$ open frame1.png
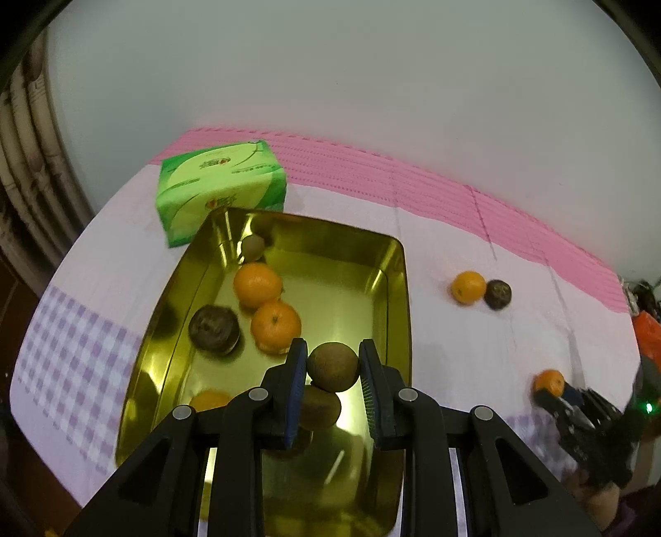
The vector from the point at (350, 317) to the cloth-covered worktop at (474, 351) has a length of 135 mm.
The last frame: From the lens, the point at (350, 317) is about 223 mm away.
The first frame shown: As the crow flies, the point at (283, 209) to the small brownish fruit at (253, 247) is 64 mm.
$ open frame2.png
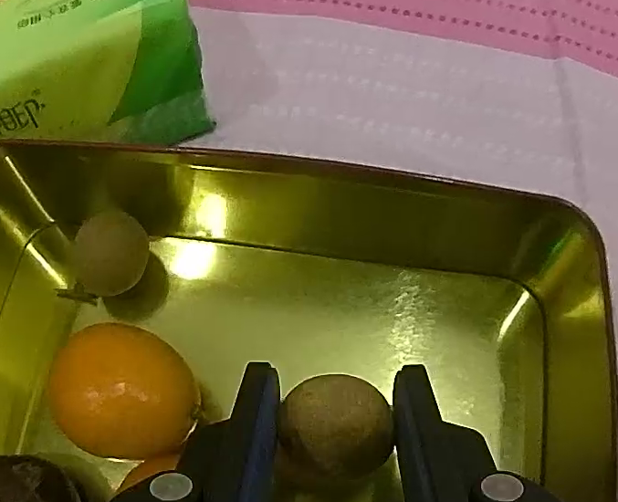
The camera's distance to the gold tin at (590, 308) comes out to 124 mm.
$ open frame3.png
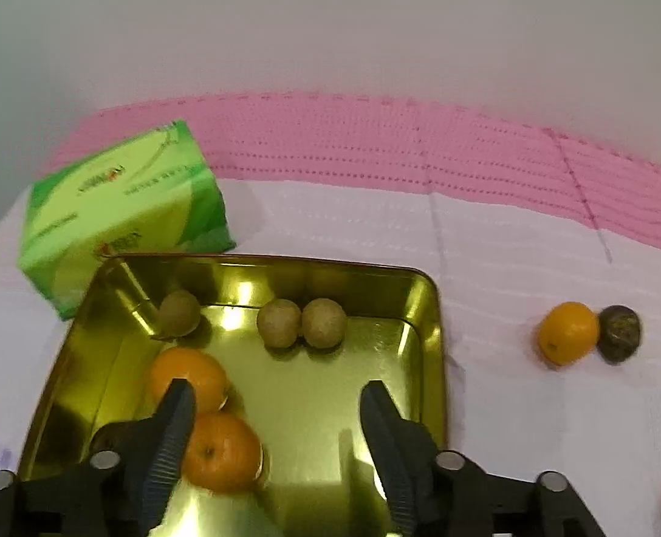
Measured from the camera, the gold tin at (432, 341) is 163 mm away.
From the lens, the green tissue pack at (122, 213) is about 186 mm away.
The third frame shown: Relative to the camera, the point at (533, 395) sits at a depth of 180 mm.
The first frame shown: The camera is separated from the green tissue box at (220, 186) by 212 mm.
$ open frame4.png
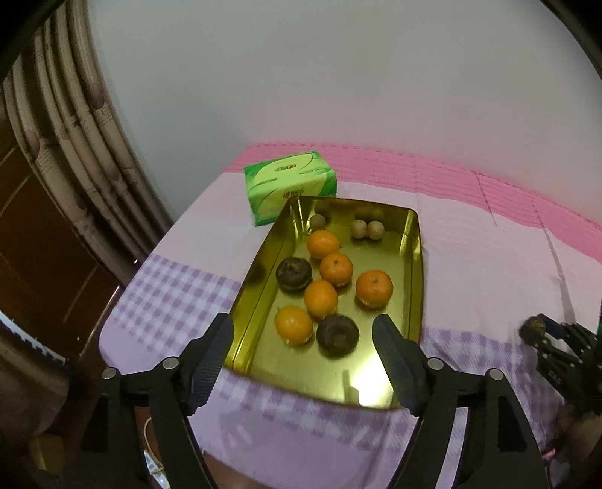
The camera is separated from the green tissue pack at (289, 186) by 320 mm.
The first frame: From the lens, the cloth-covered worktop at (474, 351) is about 221 mm away.
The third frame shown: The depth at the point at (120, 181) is 196 mm.
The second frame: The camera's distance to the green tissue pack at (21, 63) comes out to 145 mm.
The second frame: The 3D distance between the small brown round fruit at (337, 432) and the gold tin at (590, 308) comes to 68 mm.
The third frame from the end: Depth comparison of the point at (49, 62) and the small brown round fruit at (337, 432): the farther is the point at (49, 62).
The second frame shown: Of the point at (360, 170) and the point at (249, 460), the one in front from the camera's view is the point at (249, 460).
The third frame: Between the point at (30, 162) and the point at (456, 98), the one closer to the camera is the point at (456, 98).
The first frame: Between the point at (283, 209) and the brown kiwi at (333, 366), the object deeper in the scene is the point at (283, 209).
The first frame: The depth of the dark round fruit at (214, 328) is 170 mm.
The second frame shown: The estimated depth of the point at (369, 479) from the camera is 145 mm.
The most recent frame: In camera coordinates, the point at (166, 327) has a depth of 261 mm.
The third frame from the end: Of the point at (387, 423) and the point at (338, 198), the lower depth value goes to the point at (387, 423).
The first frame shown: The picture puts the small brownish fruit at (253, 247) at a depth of 228 mm.
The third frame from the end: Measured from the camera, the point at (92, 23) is 150 mm away.
